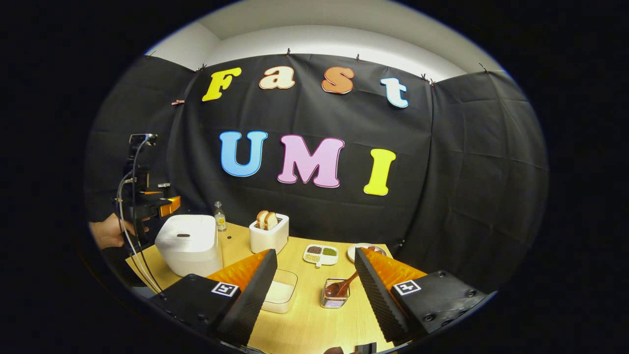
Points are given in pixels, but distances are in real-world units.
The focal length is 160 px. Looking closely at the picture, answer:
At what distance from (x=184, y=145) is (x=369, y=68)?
1450 millimetres

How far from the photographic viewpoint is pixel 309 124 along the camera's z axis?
84.9 cm

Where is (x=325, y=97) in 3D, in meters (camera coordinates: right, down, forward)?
(0.058, -0.562, 0.823)

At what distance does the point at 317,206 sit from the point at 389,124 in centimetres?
71.5

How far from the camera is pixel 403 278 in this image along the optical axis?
0.244 feet

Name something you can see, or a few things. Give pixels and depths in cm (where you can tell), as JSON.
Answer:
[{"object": "desk", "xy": [304, 324]}, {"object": "chopstick holder", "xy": [334, 301]}, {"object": "rice container", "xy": [279, 297], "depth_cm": 35.4}]

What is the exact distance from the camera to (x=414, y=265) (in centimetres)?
72.9

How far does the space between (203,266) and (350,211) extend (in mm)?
797

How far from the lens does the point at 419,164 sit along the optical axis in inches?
33.25

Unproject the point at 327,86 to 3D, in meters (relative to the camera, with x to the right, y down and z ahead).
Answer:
(0.073, -0.662, 0.819)

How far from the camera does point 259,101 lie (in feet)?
2.703

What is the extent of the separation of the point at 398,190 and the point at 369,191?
199 mm

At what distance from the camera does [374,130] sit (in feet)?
2.737

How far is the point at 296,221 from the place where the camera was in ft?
2.986

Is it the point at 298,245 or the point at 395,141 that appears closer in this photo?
the point at 298,245

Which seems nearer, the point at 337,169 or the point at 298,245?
the point at 298,245

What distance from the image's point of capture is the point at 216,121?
0.812 m
